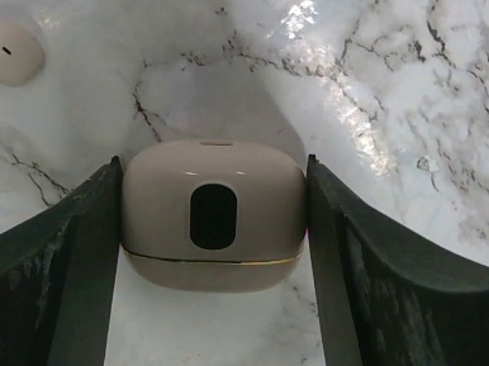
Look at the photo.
Check whether the charging case measures more than 3 cm from side to side. Return JSON. Answer: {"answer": true}
I'd like the distance from the camera to the charging case. In centimetres, please. Return JSON. Answer: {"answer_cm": 13.3}
